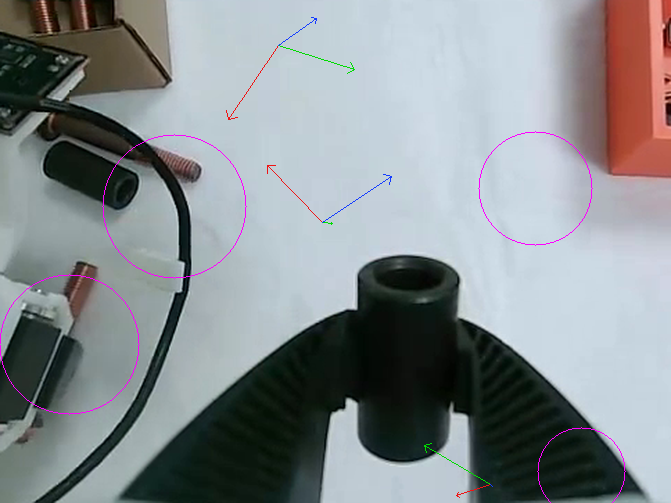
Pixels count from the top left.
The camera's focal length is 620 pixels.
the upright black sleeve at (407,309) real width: 2.1 centimetres
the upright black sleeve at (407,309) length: 4.6 centimetres
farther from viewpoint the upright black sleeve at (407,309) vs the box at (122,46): the box
